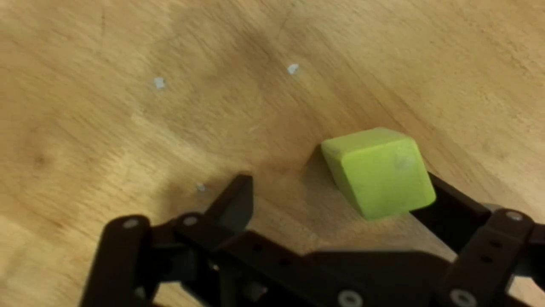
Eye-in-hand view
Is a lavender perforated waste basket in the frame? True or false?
False.
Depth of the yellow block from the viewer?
12.0 cm.
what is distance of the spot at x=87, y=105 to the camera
14.4 cm.
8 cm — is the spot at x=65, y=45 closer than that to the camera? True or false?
False.
